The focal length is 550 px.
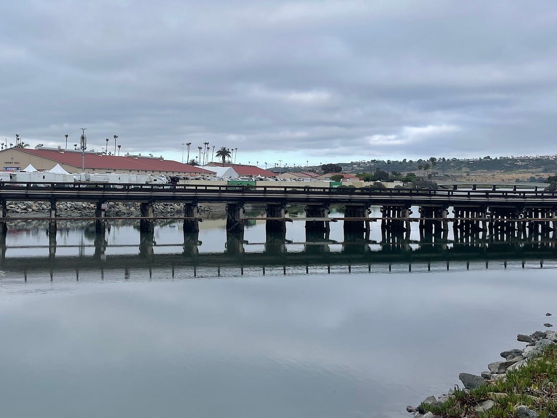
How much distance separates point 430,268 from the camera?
31.6m

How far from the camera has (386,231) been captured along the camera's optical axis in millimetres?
48553

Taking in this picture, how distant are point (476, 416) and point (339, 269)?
20850 millimetres

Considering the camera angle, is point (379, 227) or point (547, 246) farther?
point (379, 227)

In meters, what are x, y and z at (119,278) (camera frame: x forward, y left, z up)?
(26.39, 7.64, -3.35)

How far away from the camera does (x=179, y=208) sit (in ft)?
227

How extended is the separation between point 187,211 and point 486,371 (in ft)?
111

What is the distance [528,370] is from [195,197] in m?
32.5

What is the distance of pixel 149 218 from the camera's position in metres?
40.7

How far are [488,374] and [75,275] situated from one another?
20031 millimetres

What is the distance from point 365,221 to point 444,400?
35.7 m

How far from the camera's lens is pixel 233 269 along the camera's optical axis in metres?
29.7

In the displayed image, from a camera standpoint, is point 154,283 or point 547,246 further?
point 547,246

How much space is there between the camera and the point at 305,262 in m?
32.8

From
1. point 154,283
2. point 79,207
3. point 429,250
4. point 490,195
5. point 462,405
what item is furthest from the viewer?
point 79,207

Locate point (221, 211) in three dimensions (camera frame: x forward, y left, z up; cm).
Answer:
(7627, 787, -37)

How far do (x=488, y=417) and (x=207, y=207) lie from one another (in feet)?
220

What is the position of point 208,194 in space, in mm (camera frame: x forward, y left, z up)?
(41853, 5306, 1076)

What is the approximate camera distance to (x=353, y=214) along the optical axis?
4798 centimetres

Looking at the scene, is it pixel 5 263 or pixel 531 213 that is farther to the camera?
pixel 531 213

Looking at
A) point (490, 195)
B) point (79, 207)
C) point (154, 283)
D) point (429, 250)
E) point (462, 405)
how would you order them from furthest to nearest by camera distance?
point (79, 207) → point (490, 195) → point (429, 250) → point (154, 283) → point (462, 405)

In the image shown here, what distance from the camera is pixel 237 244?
3994 cm

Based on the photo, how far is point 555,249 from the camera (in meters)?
41.8
